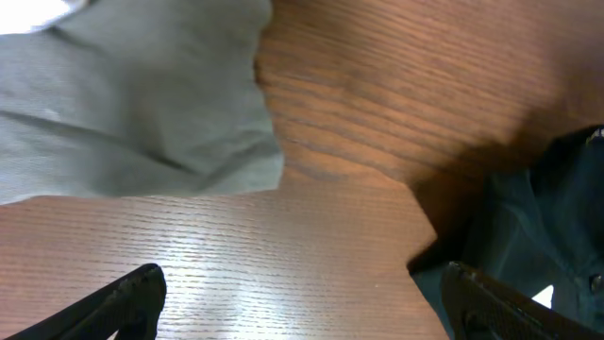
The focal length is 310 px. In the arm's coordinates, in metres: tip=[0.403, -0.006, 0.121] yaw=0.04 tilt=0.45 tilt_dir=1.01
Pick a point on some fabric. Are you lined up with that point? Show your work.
Fabric: pixel (135, 119)
Where the gripper would land: (255, 200)
Offset right in the picture ≈ -0.058 m
Offset up in the picture ≈ 0.051 m
Picture right, in the arm's axes = (cos(yaw), sin(yaw)) = (cos(0.04), sin(0.04)) = (0.999, 0.040)
Picture up, in the arm's axes = (-sin(yaw), cos(yaw)) = (-0.040, 0.999)
Move = offset right · picture right + offset up · picture up = -0.058 · (0.999, 0.040) + 0.051 · (-0.040, 0.999) = (-0.060, 0.049) m
Goal = tip + move = (0.403, -0.006) + (-0.060, 0.049) = (0.343, 0.043) m
Length of the move = √((-0.060)² + 0.049²) = 0.077 m
Lined up (within 0.02 m)? 0.077 ≥ 0.02, so no
